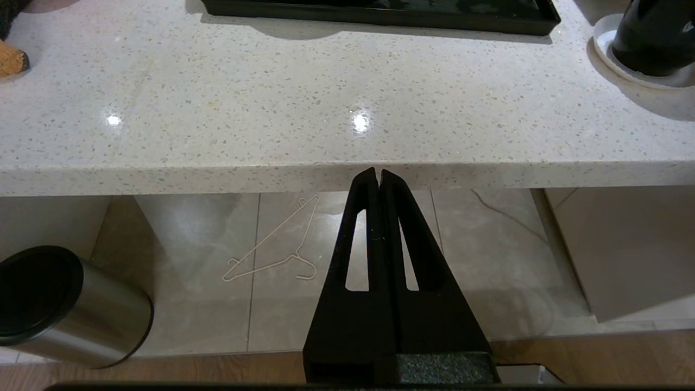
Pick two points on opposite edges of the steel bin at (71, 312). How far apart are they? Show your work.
Physical size ≈ 26.5 cm
Edges: (62, 361), (83, 258)
Size in pixels = √((83 − 62)² + (361 − 258)²) = 105 px
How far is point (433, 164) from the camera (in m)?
0.29
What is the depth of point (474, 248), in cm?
121.6
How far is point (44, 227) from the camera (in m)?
0.97
